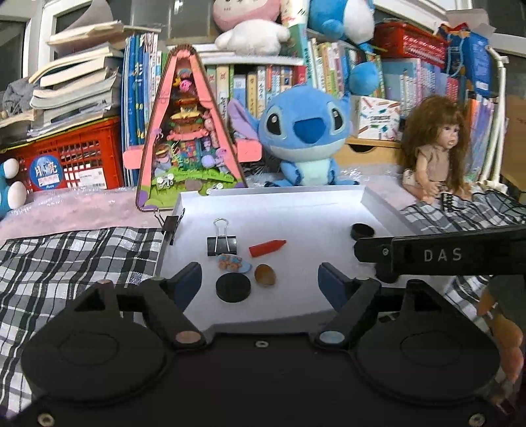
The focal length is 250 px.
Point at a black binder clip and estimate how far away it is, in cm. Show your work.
Position in the image: (223, 243)
Opposite edges: (207, 237), (235, 236)
Size in the image = sqrt((235 - 207)^2 + (237 - 236)^2) = 28 px
True size: about 3.2 cm
Distance = focal length * true size / size in the image = 250 * 3.2 / 28 = 28.6 cm
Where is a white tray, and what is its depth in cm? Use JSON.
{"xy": [315, 218], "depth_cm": 34.0}
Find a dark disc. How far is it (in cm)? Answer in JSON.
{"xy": [232, 286], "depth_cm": 22.0}
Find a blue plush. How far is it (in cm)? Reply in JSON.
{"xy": [304, 125], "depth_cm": 33.5}
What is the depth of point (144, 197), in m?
0.35
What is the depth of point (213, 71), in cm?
41.1
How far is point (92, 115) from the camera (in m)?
0.33
